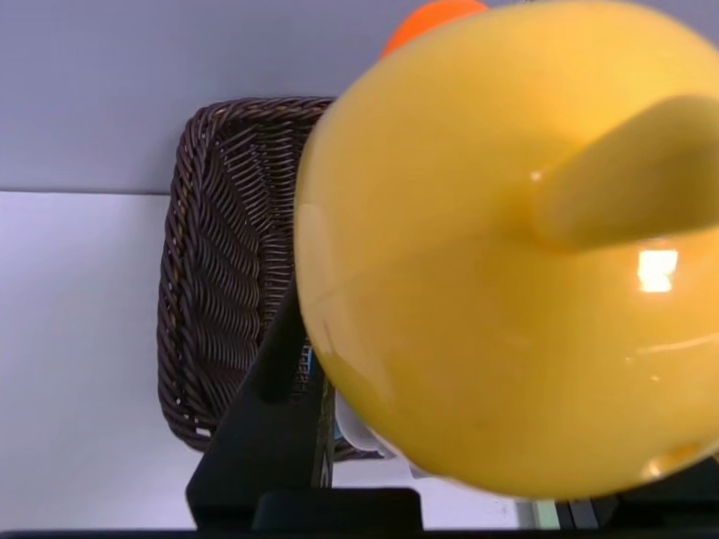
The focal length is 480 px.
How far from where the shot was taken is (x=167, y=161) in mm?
351

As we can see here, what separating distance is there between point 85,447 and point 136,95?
21.5 cm

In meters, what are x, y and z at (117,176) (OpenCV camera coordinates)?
(-0.177, -0.068, 0.363)

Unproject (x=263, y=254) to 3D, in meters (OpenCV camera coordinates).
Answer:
(-0.069, -0.011, 0.354)

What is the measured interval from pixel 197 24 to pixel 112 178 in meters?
0.162

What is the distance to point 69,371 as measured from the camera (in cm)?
32.1

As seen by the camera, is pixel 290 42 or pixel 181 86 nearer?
pixel 290 42

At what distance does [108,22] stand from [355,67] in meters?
0.128

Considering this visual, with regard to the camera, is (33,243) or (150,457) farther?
(33,243)

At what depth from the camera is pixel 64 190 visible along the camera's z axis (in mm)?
379

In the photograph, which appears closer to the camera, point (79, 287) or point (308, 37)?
point (308, 37)

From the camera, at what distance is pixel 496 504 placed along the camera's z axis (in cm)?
30.2

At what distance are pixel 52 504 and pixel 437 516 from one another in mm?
227

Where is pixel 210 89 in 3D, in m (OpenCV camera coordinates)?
(-0.088, -0.107, 0.292)

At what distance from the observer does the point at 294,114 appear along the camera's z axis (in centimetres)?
29.1

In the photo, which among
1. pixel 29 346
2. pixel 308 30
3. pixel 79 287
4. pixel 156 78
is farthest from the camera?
pixel 79 287

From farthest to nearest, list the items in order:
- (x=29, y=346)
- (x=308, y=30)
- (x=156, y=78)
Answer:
(x=29, y=346) > (x=156, y=78) > (x=308, y=30)

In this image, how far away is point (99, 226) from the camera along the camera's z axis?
1.218ft

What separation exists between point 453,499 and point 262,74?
0.285 metres

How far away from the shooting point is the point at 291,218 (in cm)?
36.4

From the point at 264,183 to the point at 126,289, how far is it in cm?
12.6

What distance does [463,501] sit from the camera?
302 millimetres

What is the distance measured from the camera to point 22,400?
1.021 ft
